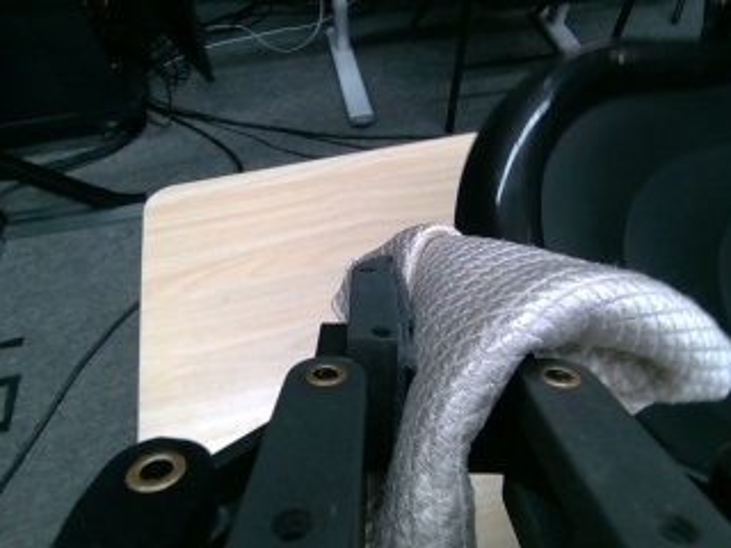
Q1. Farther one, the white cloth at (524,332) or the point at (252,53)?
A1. point at (252,53)

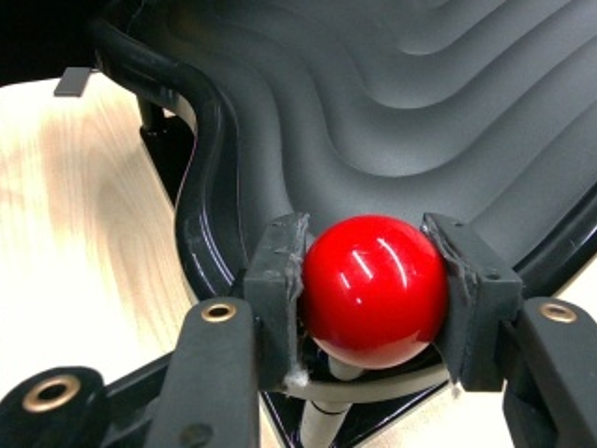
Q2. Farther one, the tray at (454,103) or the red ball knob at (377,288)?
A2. tray

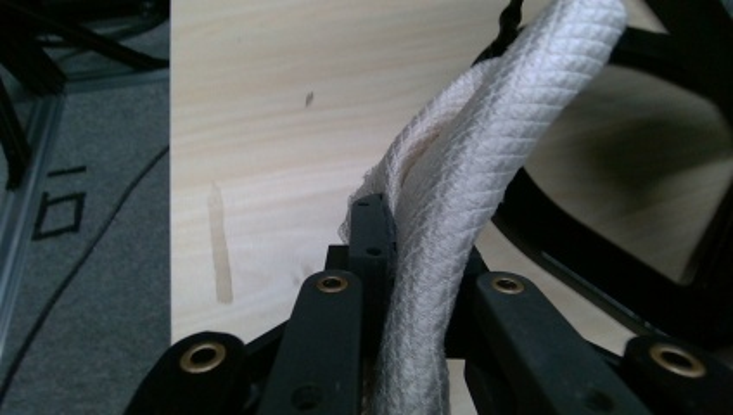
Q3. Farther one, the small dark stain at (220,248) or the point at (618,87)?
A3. point at (618,87)

